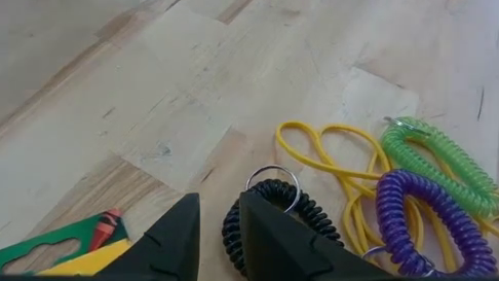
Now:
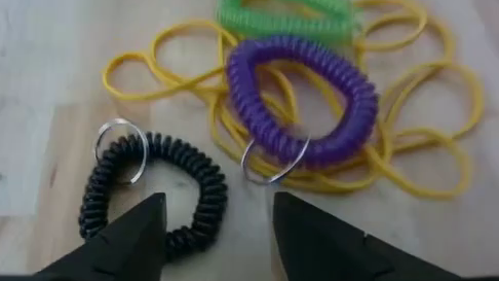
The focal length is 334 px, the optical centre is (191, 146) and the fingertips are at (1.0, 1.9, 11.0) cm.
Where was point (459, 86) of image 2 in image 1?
out of view
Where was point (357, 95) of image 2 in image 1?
[478, 260]
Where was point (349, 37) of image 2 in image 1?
[484, 214]
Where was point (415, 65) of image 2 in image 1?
out of view
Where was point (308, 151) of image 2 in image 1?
[431, 275]
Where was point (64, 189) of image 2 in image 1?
[213, 188]
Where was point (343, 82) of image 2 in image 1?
[468, 245]
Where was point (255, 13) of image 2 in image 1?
[415, 154]
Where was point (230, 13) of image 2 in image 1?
[395, 143]
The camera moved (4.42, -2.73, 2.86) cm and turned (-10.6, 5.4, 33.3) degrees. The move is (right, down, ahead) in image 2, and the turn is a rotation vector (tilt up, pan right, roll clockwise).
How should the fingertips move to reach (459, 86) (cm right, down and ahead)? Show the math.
In image 1: out of view, so can't triangulate
Depth by eye ≈ 11.6 cm
Right of the camera = (x - centre x) * depth / focal length = (459 - 191) * 11.6 / 334 = 9.3 cm
Down from the camera = (y - centre y) * depth / focal length = (86 - 146) * 11.6 / 334 = -2.1 cm
From the fingertips = (right, down, depth) - fingertips = (9.3, -2.1, 11.6) - (1.0, 1.9, 11.0) = (8.3, -4.0, 0.6) cm
Is that point where the fingertips would close? no
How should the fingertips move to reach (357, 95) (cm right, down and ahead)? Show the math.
In image 1: (478, 260)
Lens distortion: small
With the camera's turn undone = (478, 260) rotated by (10.6, -5.4, -33.3) degrees = (426, 40)
Parallax in x = 426 - 357 = 69 px
Pixels from centre = 426 - 191 = 235 px
Depth = (focal length * move right - pixels from centre * move ahead) / parallax = (334 * 4.42 - 235 * 2.86) / 69 = (1476.28 - 672.1) / 69 = 804.18 / 69 = 11.7 cm
Right of the camera = (x - centre x) * depth / focal length = (357 - 191) * 11.7 / 334 = 5.8 cm
Down from the camera = (y - centre y) * depth / focal length = (95 - 146) * 11.7 / 334 = -1.8 cm
From the fingertips = (right, down, depth) - fingertips = (5.8, -1.8, 11.7) - (1.0, 1.9, 11.0) = (4.8, -3.7, 0.7) cm
Is that point where the fingertips would close? no
